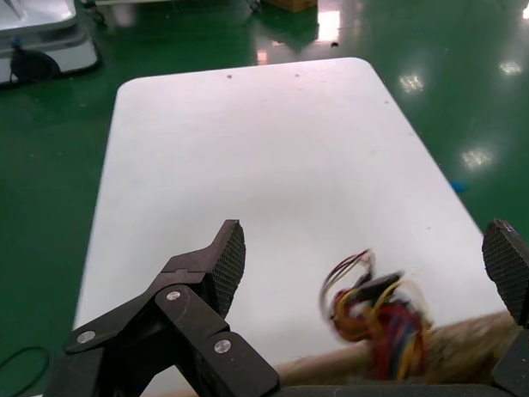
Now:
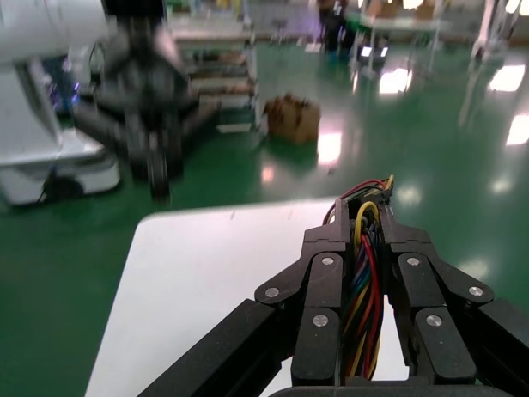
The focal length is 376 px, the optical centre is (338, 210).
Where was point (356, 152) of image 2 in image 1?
[358, 29]
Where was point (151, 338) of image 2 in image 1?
[150, 205]
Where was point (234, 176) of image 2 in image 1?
[224, 54]
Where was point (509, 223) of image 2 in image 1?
[524, 106]
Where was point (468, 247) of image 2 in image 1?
[479, 130]
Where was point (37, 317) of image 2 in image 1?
[33, 203]
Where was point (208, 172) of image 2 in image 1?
[195, 50]
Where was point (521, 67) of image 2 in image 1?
out of view
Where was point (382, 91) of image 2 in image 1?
out of view
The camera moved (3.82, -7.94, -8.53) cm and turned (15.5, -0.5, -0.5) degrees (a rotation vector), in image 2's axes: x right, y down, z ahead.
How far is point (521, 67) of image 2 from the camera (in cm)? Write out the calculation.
Same point in image 1: out of view, so can't triangulate
Estimated depth ≈ 584.1 cm
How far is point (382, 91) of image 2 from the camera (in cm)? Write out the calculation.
Same point in image 1: out of view, so can't triangulate
Estimated depth ≈ 429.0 cm
